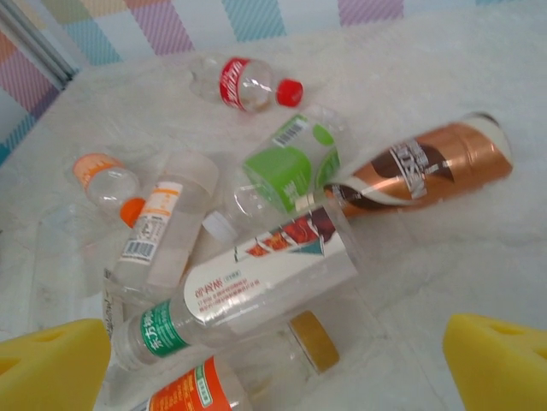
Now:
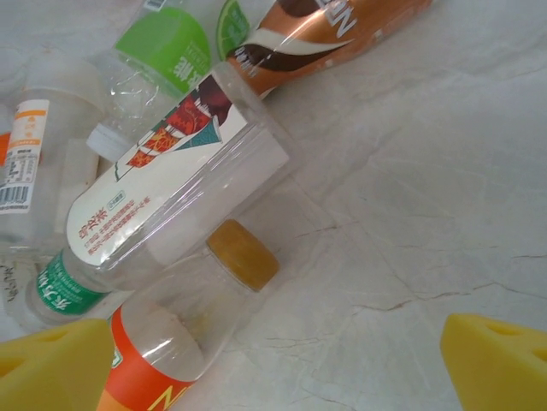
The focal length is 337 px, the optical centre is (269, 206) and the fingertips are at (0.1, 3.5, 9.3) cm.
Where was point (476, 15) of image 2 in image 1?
[514, 203]
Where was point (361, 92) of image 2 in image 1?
[419, 237]
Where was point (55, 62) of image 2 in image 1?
[192, 159]
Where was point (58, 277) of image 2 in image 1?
[162, 322]
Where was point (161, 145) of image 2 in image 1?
[277, 245]
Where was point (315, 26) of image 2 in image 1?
[396, 186]
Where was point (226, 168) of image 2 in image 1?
[321, 273]
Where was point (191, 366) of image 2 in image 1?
out of view
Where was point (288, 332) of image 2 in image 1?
out of view
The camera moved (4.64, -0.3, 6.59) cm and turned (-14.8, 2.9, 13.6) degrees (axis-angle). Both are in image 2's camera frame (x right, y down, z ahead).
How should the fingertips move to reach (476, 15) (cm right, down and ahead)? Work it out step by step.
Match in image 1: (514, 203)
Lens distortion: small
With the camera's turn undone = (514, 203) rotated by (14.8, -2.9, -13.6) degrees = (484, 58)
Disparity in y = 58 − 15 = 43 px
Pixels from centre = 58 − 206 = -148 px
Depth = (focal length × move down − pixels from centre × move ahead) ÷ disparity = (337 × (-0.3) − (-148) × 6.59) ÷ 43 = (-101.1 − (-975.32)) ÷ 43 = 874.22 ÷ 43 = 20.3 cm
Right of the camera ≈ 12.6 cm
Down from the camera ≈ -11.6 cm
From the fingertips = (right, down, depth) − fingertips = (12.6, -11.6, 20.3) − (0.1, 3.5, 9.3) = (12.5, -15.1, 11.0) cm
Between the fingers? no
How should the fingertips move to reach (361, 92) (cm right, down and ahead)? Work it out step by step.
Match in image 1: (419, 237)
Lens distortion: small
With the camera's turn undone = (419, 237) rotated by (14.8, -2.9, -13.6) degrees = (395, 116)
Disparity in x = 395 − 361 = 34 px
Pixels from centre = 395 − 269 = 126 px
Depth = (focal length × move right − pixels from centre × move ahead) ÷ disparity = (337 × 4.64 − 126 × 6.59) ÷ 34 = (1563.68 − 830.34) ÷ 34 = 733.34 ÷ 34 = 21.6 cm
Right of the camera = (x − centre x) × depth ÷ focal length = (361 − 269) × 21.6 ÷ 337 = 5.9 cm
Down from the camera = (y − centre y) × depth ÷ focal length = (92 − 206) × 21.6 ÷ 337 = -7.3 cm
From the fingertips = (right, down, depth) − fingertips = (5.9, -7.3, 21.6) − (0.1, 3.5, 9.3) = (5.8, -10.8, 12.3) cm
Between the fingers? no
